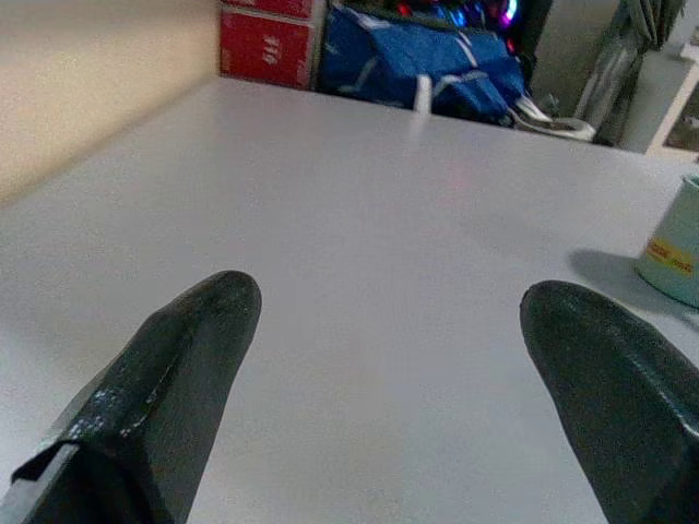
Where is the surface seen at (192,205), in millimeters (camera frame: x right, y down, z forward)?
(-120, -42, 327)

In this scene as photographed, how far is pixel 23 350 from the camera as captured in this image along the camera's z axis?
0.619 ft

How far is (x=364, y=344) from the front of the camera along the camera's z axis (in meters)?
0.227

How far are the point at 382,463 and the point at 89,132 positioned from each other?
0.372 m

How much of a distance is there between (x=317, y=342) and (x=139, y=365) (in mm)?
162

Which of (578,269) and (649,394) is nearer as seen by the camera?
(649,394)

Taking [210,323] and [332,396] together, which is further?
[332,396]

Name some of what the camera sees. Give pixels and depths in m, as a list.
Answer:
- mug [675, 245]: 0.340 m

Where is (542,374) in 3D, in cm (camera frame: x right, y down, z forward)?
(4.0, 2.4, 9.5)

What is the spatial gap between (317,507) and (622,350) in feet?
0.395

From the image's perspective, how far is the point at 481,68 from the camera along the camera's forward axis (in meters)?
0.816

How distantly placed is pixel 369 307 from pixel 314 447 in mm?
99

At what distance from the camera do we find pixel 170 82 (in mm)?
542

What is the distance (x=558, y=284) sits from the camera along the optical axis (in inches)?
3.72

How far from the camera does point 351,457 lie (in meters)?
0.170

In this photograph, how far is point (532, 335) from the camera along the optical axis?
98 mm

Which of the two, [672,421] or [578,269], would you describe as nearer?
[672,421]

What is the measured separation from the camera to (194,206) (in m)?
0.326
